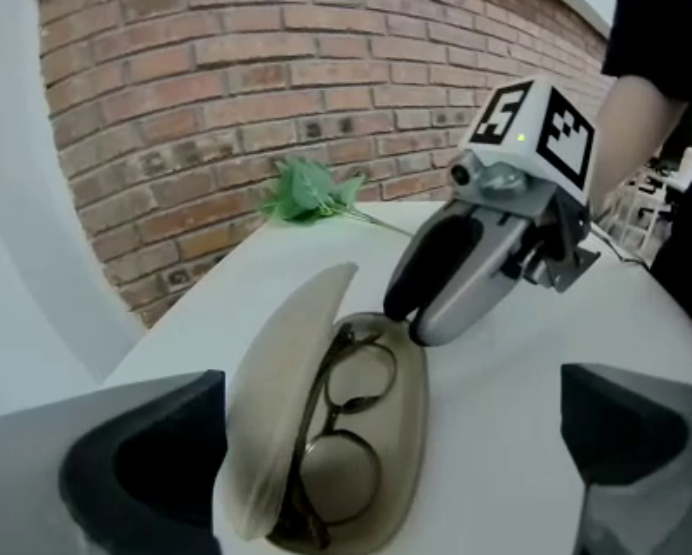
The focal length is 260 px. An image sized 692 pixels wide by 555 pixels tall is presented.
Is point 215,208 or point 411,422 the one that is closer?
point 411,422

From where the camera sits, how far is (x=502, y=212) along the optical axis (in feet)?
0.484

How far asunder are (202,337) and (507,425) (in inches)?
11.13

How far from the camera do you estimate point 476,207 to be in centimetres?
17.3

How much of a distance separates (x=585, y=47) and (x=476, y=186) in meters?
1.606

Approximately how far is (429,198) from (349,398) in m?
0.677

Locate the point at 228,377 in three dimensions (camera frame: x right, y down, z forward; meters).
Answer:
(-0.103, 0.086, 0.221)

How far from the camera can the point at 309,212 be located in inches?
17.52

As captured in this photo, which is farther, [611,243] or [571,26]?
[571,26]

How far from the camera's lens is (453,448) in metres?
0.144

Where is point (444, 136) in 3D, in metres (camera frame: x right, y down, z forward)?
(0.271, -0.405, 0.642)

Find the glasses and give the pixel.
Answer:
(352,391)

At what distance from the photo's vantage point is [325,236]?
0.410 metres

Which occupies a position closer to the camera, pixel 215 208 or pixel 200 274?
pixel 215 208

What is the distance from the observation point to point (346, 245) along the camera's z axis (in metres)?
0.378

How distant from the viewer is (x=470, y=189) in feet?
0.577

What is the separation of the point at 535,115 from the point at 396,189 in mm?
580

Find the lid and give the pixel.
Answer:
(274, 398)

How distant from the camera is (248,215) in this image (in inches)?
21.75
